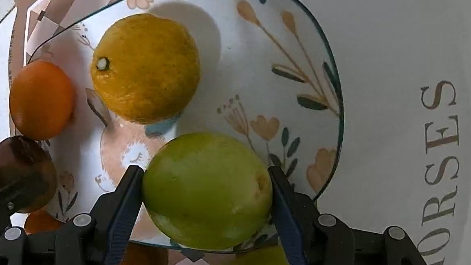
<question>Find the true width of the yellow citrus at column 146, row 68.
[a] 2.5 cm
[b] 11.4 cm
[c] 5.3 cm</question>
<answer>c</answer>
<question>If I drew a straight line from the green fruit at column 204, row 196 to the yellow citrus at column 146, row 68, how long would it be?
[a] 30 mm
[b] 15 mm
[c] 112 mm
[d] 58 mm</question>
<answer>d</answer>
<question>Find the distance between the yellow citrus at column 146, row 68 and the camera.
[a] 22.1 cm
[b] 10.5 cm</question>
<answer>b</answer>
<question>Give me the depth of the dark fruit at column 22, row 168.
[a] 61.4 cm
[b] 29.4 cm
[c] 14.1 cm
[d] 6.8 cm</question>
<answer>c</answer>
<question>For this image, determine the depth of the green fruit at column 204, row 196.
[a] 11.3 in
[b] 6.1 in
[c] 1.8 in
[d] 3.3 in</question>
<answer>d</answer>
